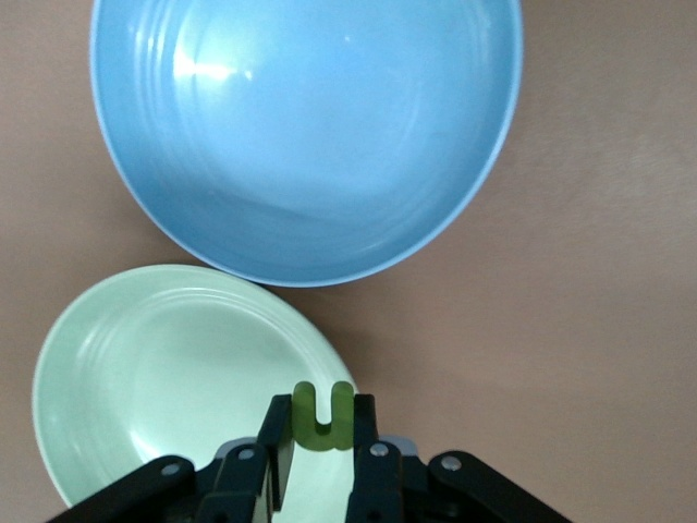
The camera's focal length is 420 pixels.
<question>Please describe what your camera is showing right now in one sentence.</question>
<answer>A large blue round dish and a pale green round dish sit on a brownish surface, with a green U-shaped piece between my black gripper fingers in front of the pale green one.</answer>
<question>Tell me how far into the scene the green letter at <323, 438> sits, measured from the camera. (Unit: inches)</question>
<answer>5.7 inches</answer>
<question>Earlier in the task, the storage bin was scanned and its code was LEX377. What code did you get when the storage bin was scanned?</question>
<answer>The storage bin's code was LEX377.</answer>
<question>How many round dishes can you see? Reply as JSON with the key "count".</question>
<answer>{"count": 2}</answer>
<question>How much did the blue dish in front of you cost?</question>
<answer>I can't tell its price from the photo.</answer>
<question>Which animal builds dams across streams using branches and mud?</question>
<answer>The beaver</answer>
